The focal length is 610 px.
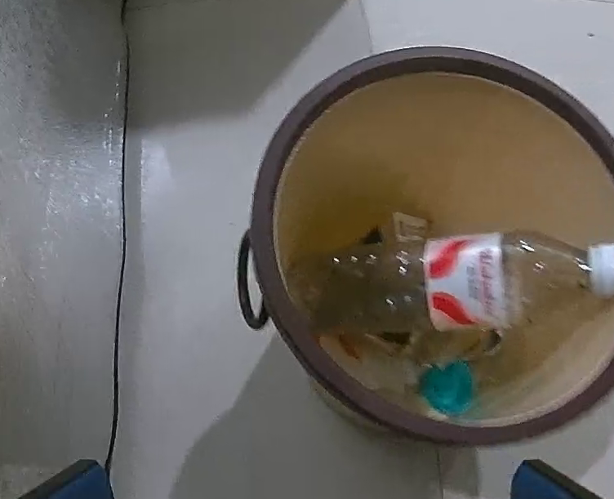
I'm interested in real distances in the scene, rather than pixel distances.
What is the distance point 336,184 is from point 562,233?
6.54 inches

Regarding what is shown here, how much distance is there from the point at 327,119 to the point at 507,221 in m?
0.186

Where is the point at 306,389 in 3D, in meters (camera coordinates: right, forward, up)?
(0.000, 0.550, -0.127)

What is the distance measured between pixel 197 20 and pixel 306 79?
0.520ft

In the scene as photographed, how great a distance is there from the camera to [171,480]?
0.516m

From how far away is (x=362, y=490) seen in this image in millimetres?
519

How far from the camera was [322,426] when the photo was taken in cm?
53.9

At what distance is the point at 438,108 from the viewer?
0.404 meters

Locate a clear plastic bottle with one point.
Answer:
(467, 280)

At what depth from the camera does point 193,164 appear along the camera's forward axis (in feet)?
2.057

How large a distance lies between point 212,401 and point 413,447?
190 mm

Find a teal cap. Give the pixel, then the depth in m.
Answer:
[447, 388], 0.497 m

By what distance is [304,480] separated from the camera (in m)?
0.521

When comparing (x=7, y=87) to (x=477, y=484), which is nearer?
(x=7, y=87)

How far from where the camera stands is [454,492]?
0.520m

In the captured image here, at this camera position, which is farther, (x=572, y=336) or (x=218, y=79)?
(x=218, y=79)

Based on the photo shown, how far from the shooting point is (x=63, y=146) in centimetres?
40.5

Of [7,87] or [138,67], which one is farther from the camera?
[138,67]

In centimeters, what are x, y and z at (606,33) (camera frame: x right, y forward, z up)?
(40.0, 72.4, 30.4)

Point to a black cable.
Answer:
(124, 227)
